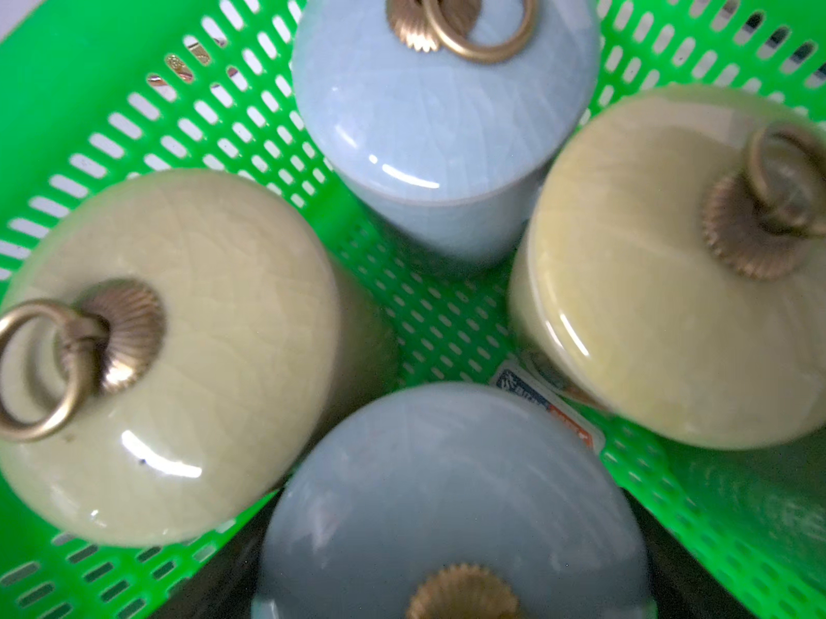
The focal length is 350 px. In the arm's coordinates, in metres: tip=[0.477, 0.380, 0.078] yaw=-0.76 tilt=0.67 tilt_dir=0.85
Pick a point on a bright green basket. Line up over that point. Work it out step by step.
Bright green basket: at (63, 121)
Going straight down, the gripper lands at: (450, 504)
Offset right in the image ≈ -0.100 m
Offset up in the image ≈ 0.090 m
Image right, in the arm's axes = (cos(yaw), sin(yaw)) = (cos(-0.76), sin(-0.76)) = (0.725, -0.689)
Image up, in the arm's axes = (-sin(yaw), cos(yaw)) = (0.689, 0.725)
Move = offset right × image right + offset up × image up = -0.100 × (0.725, -0.689) + 0.090 × (0.689, 0.725) = (-0.010, 0.134) m
New position = tip + move = (0.477, 0.380) + (-0.010, 0.134) = (0.467, 0.514) m
Distance to move = √((-0.010)² + 0.134²) = 0.134 m
Lined up to begin with (within 0.02 m)? 0.134 ≥ 0.02, so no
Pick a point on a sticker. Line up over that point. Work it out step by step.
Sticker: at (511, 379)
Going straight down, the gripper lands at: (450, 504)
Offset right in the image ≈ 0.026 m
Offset up in the image ≈ 0.031 m
Image right, in the arm's axes = (cos(yaw), sin(yaw)) = (cos(-0.76), sin(-0.76)) = (0.725, -0.689)
Image up, in the arm's axes = (-sin(yaw), cos(yaw)) = (0.689, 0.725)
Move = offset right × image right + offset up × image up = 0.026 × (0.725, -0.689) + 0.031 × (0.689, 0.725) = (0.040, 0.005) m
New position = tip + move = (0.477, 0.380) + (0.040, 0.005) = (0.517, 0.385) m
Distance to move = √(0.040² + 0.005²) = 0.040 m
Lined up to begin with (within 0.02 m)? 0.040 ≥ 0.02, so no
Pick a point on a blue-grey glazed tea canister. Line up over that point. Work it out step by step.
Blue-grey glazed tea canister: at (449, 504)
Going straight down, the gripper lands at: (450, 504)
Offset right in the image ≈ 0.001 m
Offset up in the image ≈ 0.009 m
Image right, in the arm's axes = (cos(yaw), sin(yaw)) = (cos(-0.76), sin(-0.76)) = (0.725, -0.689)
Image up, in the arm's axes = (-sin(yaw), cos(yaw)) = (0.689, 0.725)
Move = offset right × image right + offset up × image up = 0.001 × (0.725, -0.689) + 0.009 × (0.689, 0.725) = (0.007, 0.006) m
New position = tip + move = (0.477, 0.380) + (0.007, 0.006) = (0.484, 0.386) m
Distance to move = √(0.007² + 0.006²) = 0.009 m
Lined up to begin with (within 0.02 m)? 0.009 < 0.02, so yes
